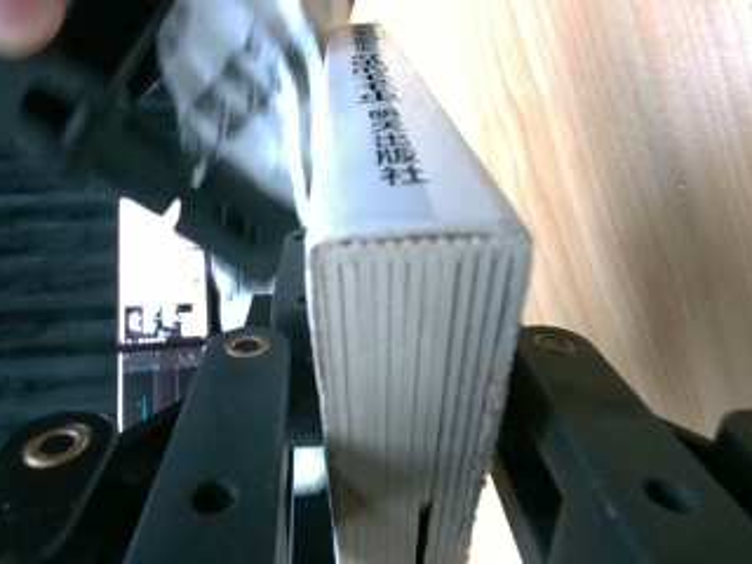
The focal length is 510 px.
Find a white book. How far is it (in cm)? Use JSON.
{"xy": [417, 231], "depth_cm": 5.2}
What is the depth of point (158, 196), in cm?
12.4
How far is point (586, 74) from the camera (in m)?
0.201
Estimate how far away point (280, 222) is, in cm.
13.3
